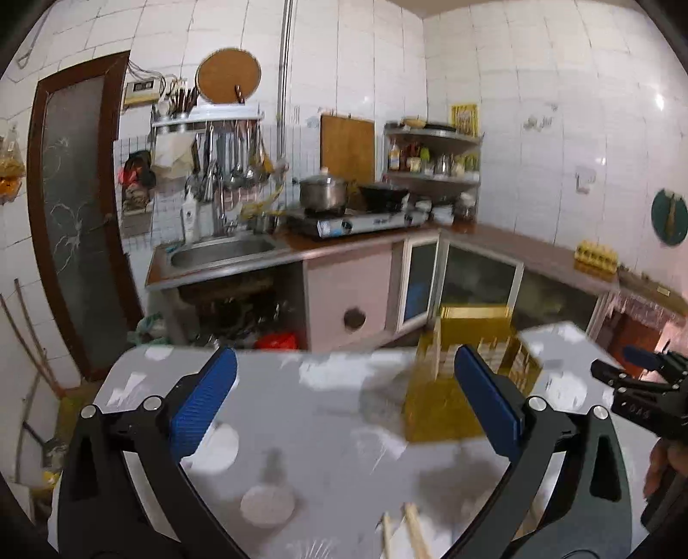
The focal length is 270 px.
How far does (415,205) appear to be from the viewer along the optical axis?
2009mm

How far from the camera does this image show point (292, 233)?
1.31 metres

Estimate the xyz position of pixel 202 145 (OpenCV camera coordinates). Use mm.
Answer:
(-714, -651, 1095)

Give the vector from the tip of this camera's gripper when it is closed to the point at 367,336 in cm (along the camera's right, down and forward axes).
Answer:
(14.1, 33.1, 140.2)

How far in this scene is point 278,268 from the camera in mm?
1199

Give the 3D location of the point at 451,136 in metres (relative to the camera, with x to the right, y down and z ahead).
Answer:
(0.750, -0.962, 1.574)

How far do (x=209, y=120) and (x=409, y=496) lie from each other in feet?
4.92

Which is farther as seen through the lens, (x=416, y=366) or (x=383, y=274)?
(x=383, y=274)

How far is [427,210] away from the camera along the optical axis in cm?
189.1

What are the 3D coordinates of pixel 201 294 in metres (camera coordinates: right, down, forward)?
(-0.550, 0.078, 0.923)

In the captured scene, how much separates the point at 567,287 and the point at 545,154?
3.113ft

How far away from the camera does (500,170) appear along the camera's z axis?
5.211 feet

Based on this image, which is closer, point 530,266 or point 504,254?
point 530,266

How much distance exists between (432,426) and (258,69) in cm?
167.8

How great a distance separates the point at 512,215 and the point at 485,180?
33.4 cm

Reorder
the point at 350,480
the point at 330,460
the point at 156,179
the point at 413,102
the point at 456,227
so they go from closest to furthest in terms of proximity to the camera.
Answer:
1. the point at 350,480
2. the point at 330,460
3. the point at 156,179
4. the point at 456,227
5. the point at 413,102

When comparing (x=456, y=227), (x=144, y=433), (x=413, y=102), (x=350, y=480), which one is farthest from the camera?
(x=413, y=102)

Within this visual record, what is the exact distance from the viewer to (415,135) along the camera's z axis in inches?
67.30

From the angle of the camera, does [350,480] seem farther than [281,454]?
No

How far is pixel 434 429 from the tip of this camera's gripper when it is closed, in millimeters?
236

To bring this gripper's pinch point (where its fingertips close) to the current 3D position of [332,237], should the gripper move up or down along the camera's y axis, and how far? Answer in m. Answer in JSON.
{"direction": "up", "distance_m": 0.202}

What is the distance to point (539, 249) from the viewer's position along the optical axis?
4.047 ft

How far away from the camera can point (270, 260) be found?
37.28 inches

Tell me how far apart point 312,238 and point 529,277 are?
44.02 inches

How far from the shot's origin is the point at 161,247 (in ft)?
3.62

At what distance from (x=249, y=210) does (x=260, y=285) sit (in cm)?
50.8

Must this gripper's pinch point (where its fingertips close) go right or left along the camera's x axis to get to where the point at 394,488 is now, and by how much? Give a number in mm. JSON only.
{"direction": "right", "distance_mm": 58}
